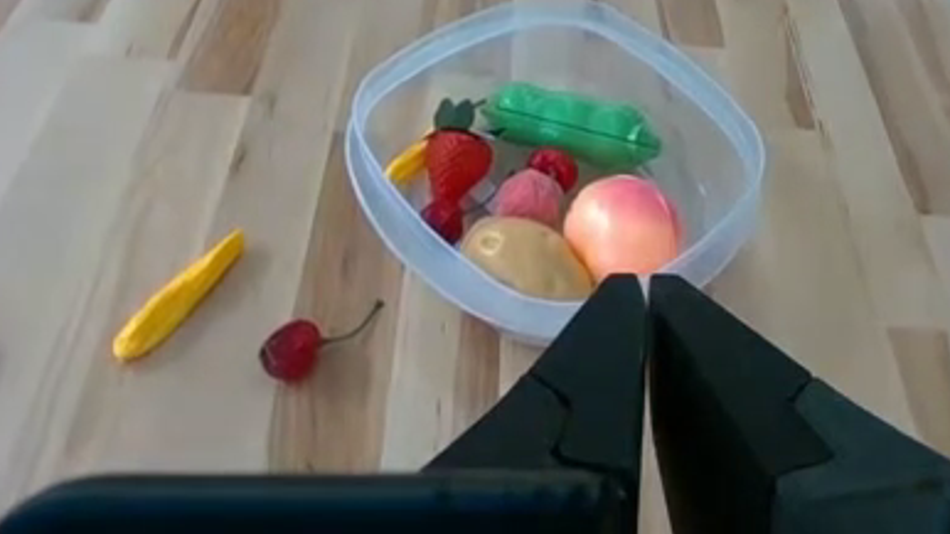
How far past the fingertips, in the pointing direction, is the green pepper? 27.8 cm
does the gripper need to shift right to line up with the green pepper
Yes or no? no
